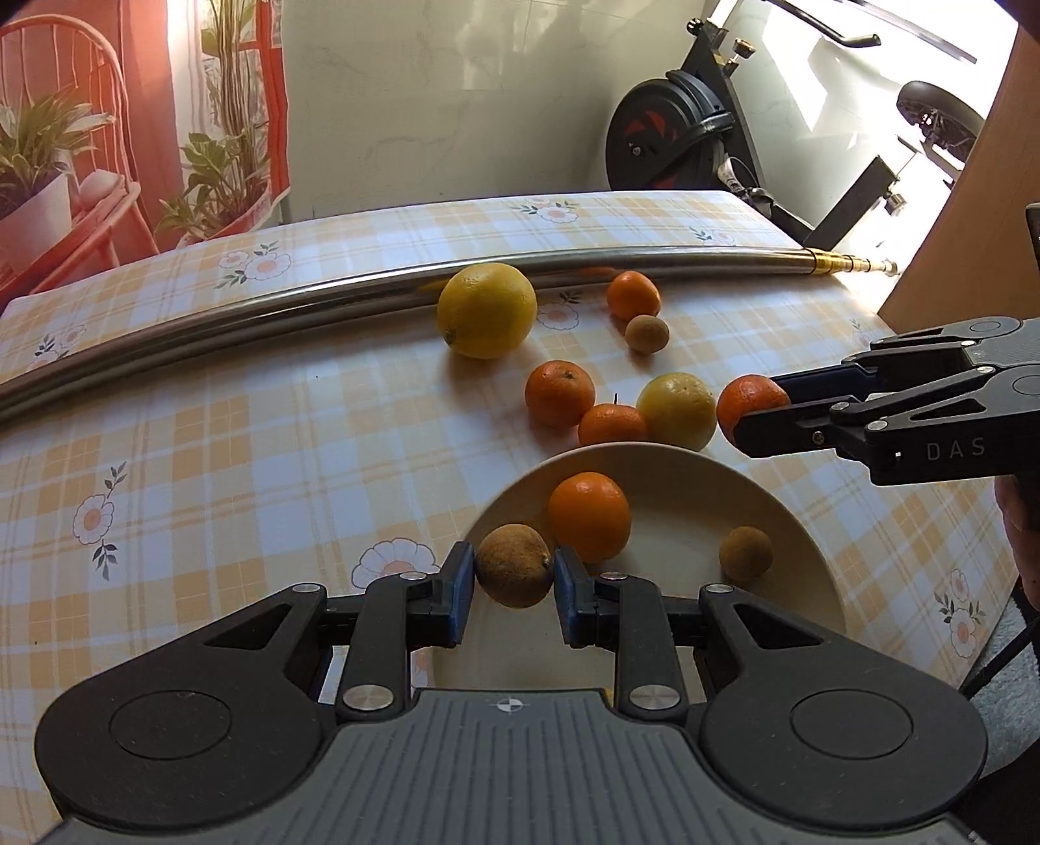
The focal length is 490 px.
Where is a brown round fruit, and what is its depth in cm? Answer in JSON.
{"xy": [513, 566], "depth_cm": 13.5}
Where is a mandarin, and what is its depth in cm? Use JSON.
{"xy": [632, 295], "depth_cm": 31.8}
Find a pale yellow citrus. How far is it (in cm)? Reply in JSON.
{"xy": [676, 411], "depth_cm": 24.1}
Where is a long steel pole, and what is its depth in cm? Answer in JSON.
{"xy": [272, 315], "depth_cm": 26.9}
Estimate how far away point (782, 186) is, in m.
1.053
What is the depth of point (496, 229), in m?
0.401
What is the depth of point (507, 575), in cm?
13.5
